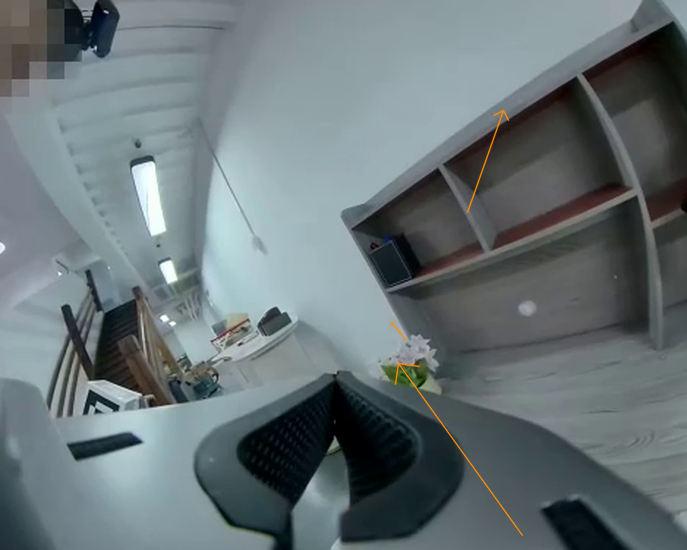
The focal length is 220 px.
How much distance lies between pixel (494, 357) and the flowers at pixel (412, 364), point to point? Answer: 10.8 inches
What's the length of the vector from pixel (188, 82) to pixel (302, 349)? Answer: 83.1 inches
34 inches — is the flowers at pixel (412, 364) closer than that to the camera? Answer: Yep
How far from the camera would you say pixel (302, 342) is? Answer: 69.0 inches
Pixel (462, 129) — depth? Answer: 17.3 inches
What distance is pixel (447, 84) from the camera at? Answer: 17.0 inches
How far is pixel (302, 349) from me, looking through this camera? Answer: 51.3 inches
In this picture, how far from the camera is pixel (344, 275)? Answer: 41.3 inches
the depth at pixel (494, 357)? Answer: 23.1 inches
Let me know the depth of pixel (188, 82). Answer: 44.2 inches
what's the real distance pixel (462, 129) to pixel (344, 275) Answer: 29.8 inches
